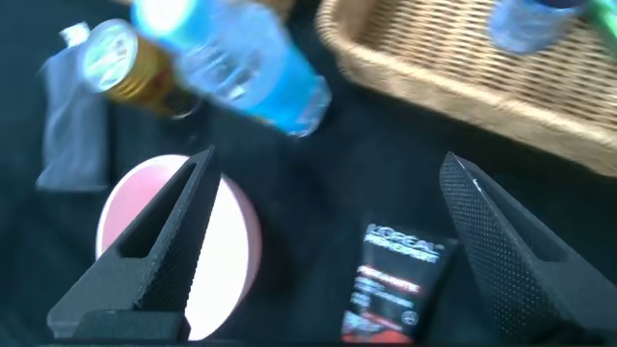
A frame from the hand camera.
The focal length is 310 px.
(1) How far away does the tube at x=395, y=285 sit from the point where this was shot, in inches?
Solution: About 9.4 in.
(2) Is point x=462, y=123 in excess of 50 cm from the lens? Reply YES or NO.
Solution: NO.
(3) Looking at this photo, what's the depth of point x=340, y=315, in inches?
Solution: About 10.8 in.
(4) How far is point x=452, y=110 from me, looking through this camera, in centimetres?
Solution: About 24.0 cm.
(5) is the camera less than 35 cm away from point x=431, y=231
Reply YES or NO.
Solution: YES.
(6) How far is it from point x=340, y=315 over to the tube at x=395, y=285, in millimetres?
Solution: About 64 mm.
